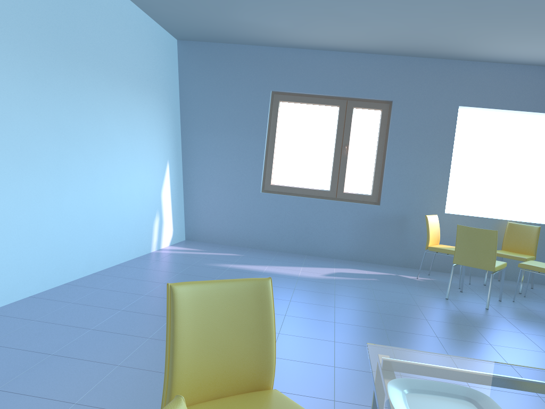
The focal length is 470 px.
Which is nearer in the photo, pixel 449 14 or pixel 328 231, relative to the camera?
pixel 449 14

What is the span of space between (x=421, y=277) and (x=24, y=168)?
4.07 meters

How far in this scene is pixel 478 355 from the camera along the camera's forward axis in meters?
2.98

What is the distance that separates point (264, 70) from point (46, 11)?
297 centimetres

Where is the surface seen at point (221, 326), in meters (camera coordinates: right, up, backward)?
(-0.15, -0.35, -1.36)

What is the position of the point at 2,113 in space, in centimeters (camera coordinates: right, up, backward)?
(-159, 54, -279)

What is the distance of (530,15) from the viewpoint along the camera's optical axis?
3.89 meters

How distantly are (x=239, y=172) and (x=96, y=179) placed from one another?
2.31m

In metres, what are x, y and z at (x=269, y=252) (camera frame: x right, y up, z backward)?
(-0.04, -0.59, -5.79)

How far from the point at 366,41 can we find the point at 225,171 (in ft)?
7.40

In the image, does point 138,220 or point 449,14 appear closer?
point 449,14

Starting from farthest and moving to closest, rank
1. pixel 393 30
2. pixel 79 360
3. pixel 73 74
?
pixel 393 30, pixel 73 74, pixel 79 360

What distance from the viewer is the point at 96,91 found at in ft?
12.7

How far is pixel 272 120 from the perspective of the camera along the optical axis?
5.88 m

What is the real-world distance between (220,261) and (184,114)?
206cm

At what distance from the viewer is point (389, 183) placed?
568 centimetres

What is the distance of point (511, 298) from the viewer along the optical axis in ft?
15.3

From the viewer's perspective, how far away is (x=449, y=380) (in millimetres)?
1108

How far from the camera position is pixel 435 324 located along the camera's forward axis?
3.55 metres

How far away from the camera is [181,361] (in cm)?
127

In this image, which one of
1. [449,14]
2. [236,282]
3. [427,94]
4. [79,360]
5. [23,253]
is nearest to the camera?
[236,282]

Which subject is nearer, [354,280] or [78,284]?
[78,284]

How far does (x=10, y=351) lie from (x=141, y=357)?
0.63 meters
